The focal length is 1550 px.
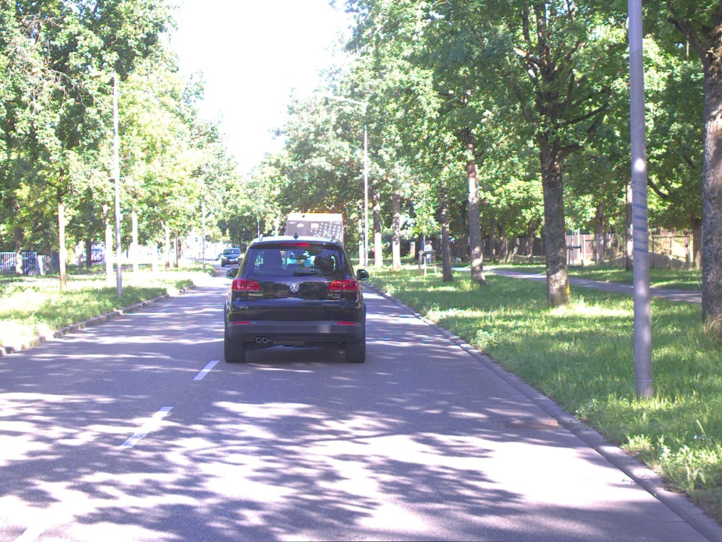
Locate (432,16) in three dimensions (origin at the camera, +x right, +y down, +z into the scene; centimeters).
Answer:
(132, -463, 2836)

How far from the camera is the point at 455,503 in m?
9.36

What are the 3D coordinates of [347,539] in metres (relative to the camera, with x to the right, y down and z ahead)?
(-0.07, 1.42, 8.22)

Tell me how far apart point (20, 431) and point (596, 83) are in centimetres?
2046

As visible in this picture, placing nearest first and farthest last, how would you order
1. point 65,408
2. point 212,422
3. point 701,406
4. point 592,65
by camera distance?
1. point 701,406
2. point 212,422
3. point 65,408
4. point 592,65

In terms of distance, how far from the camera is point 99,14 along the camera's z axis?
3652 centimetres

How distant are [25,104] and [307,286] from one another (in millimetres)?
18668

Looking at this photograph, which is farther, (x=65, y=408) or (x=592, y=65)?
(x=592, y=65)

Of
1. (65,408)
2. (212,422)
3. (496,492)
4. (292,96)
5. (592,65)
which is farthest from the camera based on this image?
(292,96)

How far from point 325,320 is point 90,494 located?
30.3 ft

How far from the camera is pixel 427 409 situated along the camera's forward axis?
1469cm

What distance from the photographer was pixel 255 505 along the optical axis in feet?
30.4

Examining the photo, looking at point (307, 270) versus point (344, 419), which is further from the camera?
point (307, 270)

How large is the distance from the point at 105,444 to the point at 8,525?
343 cm

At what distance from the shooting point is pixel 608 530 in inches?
334

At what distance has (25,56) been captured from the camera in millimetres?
33570

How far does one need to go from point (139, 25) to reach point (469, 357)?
16.9 metres

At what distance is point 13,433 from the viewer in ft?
43.3

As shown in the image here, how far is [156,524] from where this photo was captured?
8629 mm

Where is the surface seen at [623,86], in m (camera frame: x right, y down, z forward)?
(4.95, -3.44, 29.05)

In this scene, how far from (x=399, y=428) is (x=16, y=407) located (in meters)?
4.47

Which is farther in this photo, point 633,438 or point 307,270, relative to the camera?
point 307,270

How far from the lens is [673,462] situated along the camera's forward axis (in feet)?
33.2
